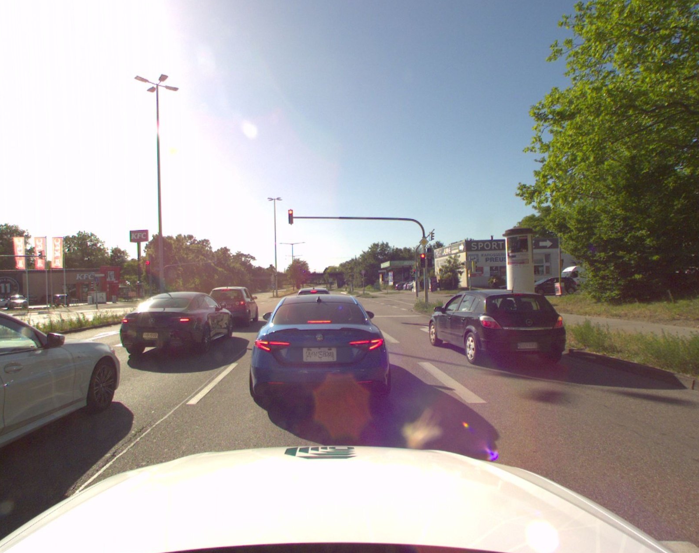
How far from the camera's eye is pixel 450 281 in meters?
55.8

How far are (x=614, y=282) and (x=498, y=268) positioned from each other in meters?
42.4

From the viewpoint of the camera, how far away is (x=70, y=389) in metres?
4.43

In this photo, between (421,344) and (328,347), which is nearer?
(328,347)

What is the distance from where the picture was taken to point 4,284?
62.3 m

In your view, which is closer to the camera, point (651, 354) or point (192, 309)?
point (651, 354)

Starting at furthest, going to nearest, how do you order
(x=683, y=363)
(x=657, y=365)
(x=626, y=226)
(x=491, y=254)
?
(x=491, y=254) → (x=626, y=226) → (x=657, y=365) → (x=683, y=363)

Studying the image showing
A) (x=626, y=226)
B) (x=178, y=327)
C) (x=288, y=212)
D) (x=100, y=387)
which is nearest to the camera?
(x=100, y=387)

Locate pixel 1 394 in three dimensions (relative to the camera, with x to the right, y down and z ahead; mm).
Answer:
(-2971, 985, 3346)

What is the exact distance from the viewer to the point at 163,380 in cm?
679

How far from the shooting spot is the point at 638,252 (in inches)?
622

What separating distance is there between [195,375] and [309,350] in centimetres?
306

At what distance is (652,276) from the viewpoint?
15.3 metres

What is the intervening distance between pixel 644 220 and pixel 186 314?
14364mm

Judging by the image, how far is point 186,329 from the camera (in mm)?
8904

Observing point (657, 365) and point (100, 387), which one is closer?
point (100, 387)

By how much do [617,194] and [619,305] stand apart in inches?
150

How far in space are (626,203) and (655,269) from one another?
8.71 ft

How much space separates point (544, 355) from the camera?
8742 mm

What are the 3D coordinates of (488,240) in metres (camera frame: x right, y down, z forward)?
(17.68, -4.60, 57.29)

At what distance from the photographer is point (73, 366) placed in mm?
4435

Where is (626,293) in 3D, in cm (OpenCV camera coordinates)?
(988, 63, 1631)

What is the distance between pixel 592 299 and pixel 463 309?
11.5m
